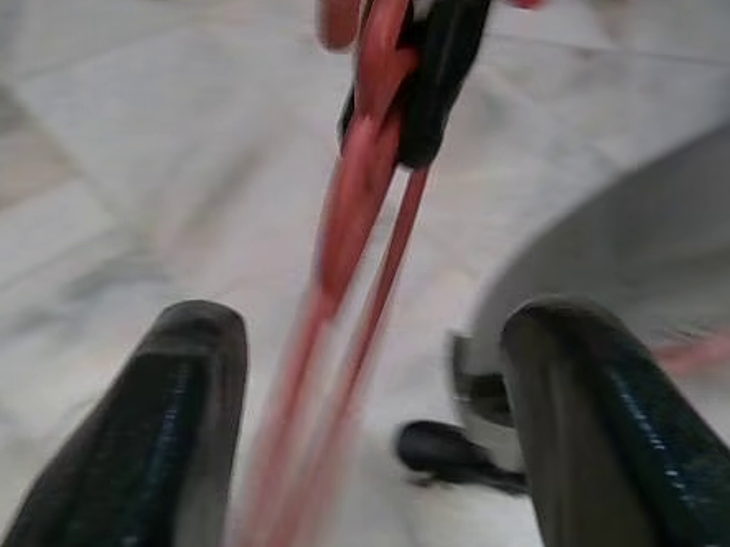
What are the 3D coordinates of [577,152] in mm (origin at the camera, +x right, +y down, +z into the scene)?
(321, -183, 1039)

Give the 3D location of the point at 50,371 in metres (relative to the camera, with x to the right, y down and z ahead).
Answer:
(-0.436, 0.136, 0.896)

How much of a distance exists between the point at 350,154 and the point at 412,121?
0.082 ft

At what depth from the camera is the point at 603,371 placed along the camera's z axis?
77mm

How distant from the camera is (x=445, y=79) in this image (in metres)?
0.159

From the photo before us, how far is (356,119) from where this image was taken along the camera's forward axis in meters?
0.128

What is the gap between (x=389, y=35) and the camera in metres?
0.126

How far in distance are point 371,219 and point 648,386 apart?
0.239 ft

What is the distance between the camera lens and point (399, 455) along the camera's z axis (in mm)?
838

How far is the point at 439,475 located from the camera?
830 mm

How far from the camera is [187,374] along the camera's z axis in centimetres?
7.1

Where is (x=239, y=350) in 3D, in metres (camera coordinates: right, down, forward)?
(-0.018, 0.011, 0.093)

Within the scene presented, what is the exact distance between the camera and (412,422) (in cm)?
84.9

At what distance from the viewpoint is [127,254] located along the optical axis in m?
0.964

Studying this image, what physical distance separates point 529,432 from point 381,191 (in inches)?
2.34
